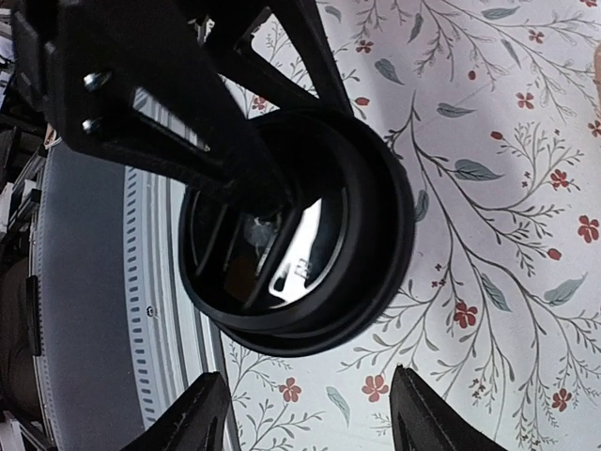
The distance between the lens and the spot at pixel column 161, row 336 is 27.5 cm.
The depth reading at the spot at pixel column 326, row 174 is 9.4 cm.
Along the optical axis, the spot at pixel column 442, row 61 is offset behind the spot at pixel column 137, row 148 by 11.1 cm.
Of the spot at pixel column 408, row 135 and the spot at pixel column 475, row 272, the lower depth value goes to the spot at pixel column 475, row 272.
